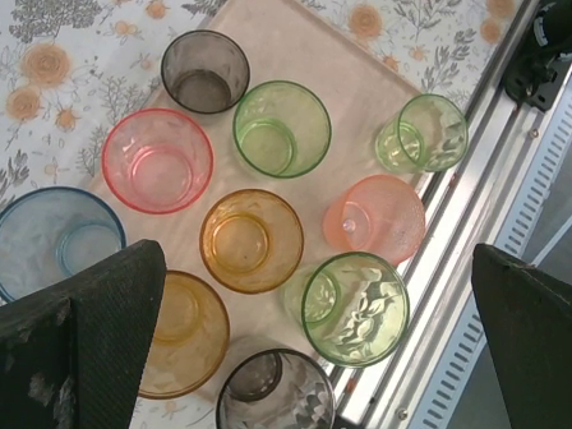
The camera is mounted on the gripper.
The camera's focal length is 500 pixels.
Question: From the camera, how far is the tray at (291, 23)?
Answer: 0.516 m

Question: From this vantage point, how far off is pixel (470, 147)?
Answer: 0.555 m

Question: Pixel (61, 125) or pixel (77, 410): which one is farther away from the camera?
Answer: pixel (61, 125)

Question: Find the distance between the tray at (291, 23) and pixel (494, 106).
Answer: 0.254 m

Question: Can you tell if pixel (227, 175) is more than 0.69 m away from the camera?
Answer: no

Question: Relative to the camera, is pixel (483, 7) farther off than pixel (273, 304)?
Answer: yes

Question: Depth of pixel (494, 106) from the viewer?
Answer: 0.565 m

